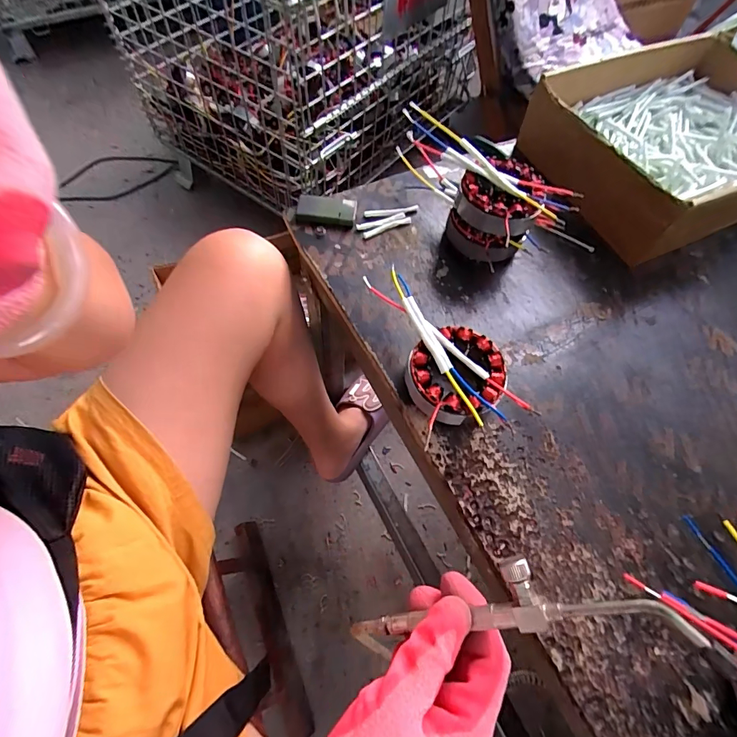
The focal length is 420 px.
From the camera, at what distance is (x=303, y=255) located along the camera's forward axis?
0.479 m

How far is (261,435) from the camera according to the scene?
94.5 cm

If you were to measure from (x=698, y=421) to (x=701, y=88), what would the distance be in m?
0.493

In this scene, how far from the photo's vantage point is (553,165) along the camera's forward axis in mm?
530

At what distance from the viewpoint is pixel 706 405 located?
16.39 inches

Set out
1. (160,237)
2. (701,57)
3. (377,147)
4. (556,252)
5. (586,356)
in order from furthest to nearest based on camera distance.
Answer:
(160,237)
(377,147)
(701,57)
(556,252)
(586,356)

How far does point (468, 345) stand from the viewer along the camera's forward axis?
0.390 meters

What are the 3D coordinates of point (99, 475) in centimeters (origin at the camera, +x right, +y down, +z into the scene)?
(-24.3, 9.7, 38.4)

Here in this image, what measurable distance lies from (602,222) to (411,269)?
0.226 meters

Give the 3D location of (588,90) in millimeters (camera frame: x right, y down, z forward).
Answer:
(282, -356, 544)

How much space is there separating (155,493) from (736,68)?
2.929 ft

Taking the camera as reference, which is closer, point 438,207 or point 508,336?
point 508,336

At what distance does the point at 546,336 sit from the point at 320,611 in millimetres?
659

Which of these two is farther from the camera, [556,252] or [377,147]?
[377,147]

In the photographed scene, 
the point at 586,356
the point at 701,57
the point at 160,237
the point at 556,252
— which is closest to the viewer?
the point at 586,356

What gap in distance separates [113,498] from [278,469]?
21.88 inches

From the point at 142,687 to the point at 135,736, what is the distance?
2.6 centimetres

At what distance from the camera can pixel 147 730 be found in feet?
0.926

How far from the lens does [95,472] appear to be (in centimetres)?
38.3

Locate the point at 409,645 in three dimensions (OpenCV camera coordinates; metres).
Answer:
(0.021, 0.141, 0.217)

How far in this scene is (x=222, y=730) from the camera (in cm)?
33.3

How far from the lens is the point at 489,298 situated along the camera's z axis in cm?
45.7

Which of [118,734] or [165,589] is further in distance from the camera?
[165,589]
